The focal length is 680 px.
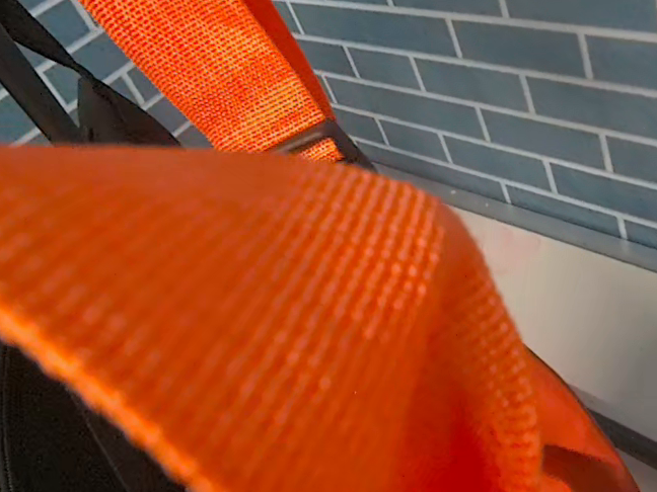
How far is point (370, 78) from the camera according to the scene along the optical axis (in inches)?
25.75

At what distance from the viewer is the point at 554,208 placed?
0.58 m

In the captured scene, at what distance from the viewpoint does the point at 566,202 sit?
0.56m

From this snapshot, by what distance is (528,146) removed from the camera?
54.5 centimetres

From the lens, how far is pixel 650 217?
1.631 ft

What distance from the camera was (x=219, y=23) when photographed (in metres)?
0.18

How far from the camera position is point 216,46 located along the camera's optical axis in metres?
0.19

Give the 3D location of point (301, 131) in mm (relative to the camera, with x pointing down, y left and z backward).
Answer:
(-32, 6, -204)

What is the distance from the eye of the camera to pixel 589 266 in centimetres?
51.3

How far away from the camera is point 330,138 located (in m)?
0.21
